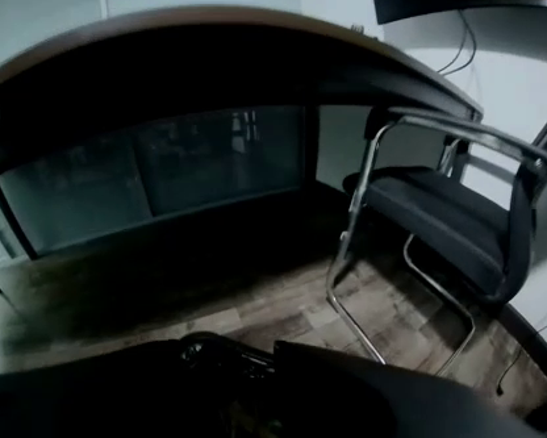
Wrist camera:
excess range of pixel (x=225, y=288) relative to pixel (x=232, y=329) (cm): 15
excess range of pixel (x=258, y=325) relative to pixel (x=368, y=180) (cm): 10
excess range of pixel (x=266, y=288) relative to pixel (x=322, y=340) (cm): 17
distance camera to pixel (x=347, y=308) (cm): 69
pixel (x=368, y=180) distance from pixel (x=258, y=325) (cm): 54
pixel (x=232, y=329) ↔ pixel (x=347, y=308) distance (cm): 42
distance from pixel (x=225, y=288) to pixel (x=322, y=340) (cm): 40
